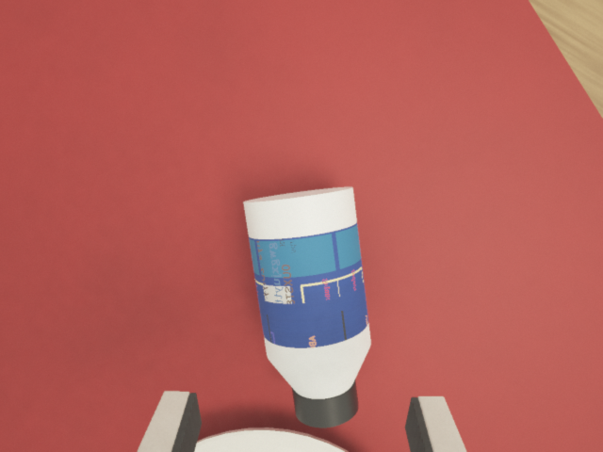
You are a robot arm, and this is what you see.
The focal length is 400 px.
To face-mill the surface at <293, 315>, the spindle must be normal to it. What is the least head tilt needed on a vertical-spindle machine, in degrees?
16

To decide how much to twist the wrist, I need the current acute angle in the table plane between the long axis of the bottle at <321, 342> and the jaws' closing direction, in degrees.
82

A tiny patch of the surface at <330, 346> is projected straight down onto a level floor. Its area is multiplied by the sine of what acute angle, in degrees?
75

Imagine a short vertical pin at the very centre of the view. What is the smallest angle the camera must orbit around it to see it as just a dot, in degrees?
8

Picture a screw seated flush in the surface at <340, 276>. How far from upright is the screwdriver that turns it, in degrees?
35

